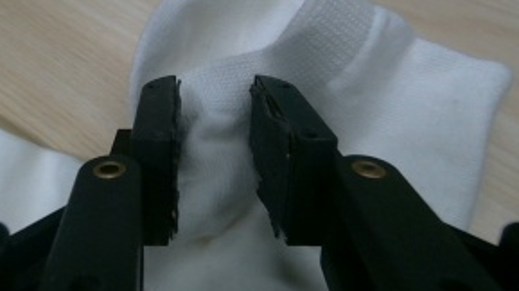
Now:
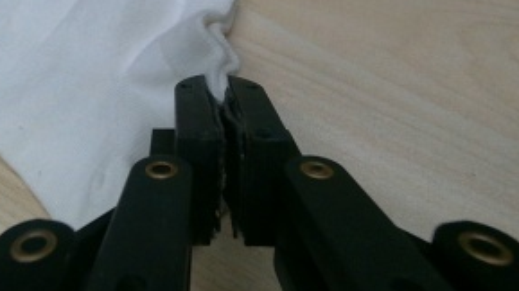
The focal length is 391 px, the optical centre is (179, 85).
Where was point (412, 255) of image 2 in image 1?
on the gripper
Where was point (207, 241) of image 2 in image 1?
on the gripper
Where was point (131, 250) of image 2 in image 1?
on the gripper
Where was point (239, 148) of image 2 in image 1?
on the gripper
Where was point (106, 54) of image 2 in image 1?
hidden
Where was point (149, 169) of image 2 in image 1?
on the gripper
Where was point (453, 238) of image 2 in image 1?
on the gripper
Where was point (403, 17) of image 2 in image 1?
out of view
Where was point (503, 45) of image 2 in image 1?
out of view
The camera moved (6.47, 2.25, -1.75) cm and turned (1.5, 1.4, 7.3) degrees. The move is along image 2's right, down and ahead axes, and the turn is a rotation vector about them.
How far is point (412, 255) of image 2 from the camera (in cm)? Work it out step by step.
Same point in image 1: it moves with the camera, so can't triangulate
Depth by eye ≈ 5.1 cm
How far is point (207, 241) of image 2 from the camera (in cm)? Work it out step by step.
Same point in image 1: it moves with the camera, so can't triangulate
Depth by eye ≈ 8.1 cm
